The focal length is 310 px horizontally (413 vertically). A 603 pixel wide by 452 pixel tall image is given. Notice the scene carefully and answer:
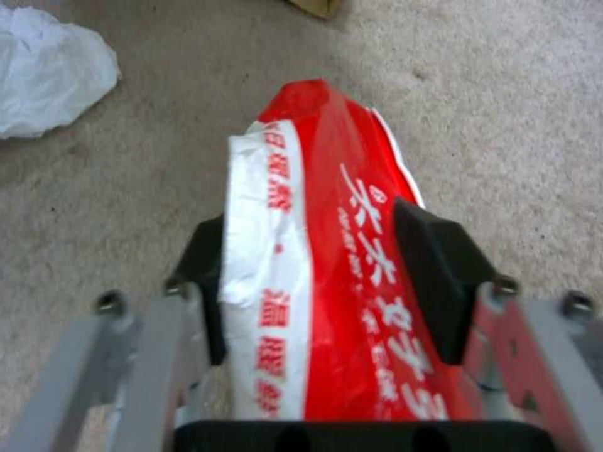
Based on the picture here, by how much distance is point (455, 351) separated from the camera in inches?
3.39

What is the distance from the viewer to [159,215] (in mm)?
161

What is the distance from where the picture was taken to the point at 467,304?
81mm

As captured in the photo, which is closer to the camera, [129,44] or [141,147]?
[141,147]

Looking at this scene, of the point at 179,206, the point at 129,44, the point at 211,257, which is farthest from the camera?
the point at 129,44

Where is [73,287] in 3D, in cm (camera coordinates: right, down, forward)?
(-10.6, 2.1, 14.1)

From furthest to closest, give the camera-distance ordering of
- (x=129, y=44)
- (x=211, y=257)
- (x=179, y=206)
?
1. (x=129, y=44)
2. (x=179, y=206)
3. (x=211, y=257)

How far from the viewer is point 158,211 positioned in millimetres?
161

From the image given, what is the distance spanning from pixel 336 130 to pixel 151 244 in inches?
3.98

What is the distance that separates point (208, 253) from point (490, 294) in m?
0.080

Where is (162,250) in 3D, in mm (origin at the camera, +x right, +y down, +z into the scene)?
(-70, 9, 154)

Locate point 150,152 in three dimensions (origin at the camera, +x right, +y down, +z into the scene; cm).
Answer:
(-8.7, -3.2, 17.5)

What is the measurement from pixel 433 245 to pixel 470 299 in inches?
0.67

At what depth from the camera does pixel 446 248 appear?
9.3 cm

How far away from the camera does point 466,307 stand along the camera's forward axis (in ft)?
0.267

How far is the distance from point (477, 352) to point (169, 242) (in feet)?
0.455

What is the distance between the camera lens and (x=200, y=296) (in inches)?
3.32

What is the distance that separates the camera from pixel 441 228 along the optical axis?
10.0cm

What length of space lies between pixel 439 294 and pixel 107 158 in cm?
17.7

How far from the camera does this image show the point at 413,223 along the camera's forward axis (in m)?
0.106

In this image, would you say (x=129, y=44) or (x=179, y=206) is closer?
(x=179, y=206)
